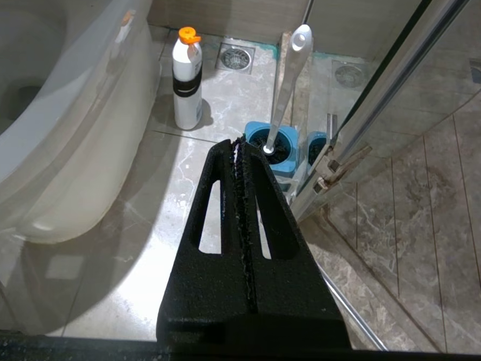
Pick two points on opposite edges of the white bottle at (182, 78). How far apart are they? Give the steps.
Actual size ≈ 5.5 cm
Edge pixels: (172, 78), (200, 78)
Size in the image = 200 - 172 = 28 px
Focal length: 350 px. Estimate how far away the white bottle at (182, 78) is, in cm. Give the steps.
Depth = focal length · actual size / size in the image = 350 · 5.5 / 28 = 68.8 cm
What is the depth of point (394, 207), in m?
0.72
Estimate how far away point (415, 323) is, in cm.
62.5
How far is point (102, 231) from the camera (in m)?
0.72
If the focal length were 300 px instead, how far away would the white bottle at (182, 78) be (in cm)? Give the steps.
Depth = focal length · actual size / size in the image = 300 · 5.5 / 28 = 58.9 cm
